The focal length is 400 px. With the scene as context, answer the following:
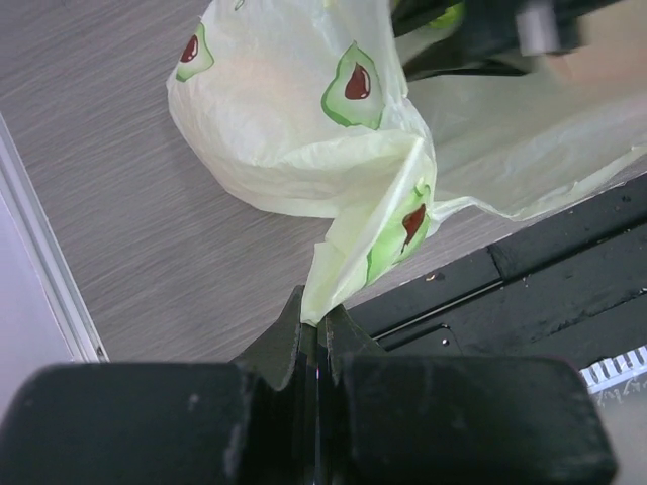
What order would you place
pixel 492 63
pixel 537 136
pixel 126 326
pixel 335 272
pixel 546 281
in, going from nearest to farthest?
1. pixel 335 272
2. pixel 492 63
3. pixel 537 136
4. pixel 546 281
5. pixel 126 326

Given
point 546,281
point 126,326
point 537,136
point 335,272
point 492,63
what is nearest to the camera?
point 335,272

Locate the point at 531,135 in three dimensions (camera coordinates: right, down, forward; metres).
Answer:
(0.184, -0.097, 0.350)

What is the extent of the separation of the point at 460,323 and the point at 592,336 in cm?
12.2

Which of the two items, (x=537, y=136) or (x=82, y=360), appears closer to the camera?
(x=537, y=136)

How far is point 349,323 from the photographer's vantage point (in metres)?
0.103

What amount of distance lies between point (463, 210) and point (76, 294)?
411 mm

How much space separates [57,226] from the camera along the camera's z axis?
1.373ft

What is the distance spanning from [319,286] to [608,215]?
380mm

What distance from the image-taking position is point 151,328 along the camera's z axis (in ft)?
1.342

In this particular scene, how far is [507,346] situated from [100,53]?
0.511 meters

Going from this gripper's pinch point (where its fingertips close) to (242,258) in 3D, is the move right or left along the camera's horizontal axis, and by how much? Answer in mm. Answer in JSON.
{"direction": "left", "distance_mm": 80}

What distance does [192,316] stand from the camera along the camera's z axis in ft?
1.331

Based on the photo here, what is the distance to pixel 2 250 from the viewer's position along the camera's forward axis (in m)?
0.437

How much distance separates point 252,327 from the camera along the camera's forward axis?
15.78 inches

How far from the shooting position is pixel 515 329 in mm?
378

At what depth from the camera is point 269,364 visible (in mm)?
77

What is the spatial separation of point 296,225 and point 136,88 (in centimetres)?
22.2

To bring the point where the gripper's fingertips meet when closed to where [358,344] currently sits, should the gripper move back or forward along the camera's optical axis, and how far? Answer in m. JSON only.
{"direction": "back", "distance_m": 0.060}

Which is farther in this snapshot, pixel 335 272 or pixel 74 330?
pixel 74 330

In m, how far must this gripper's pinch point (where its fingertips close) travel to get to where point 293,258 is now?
0.249

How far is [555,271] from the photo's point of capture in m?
0.376

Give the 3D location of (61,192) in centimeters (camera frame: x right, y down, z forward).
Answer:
(-28.0, -5.5, 41.8)

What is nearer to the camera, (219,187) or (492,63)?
(492,63)

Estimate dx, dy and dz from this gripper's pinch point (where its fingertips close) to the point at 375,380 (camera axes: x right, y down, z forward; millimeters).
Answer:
(8, -7, -116)

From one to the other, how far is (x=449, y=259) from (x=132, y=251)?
321 millimetres

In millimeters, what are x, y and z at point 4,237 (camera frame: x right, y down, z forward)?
(-361, -8, 443)
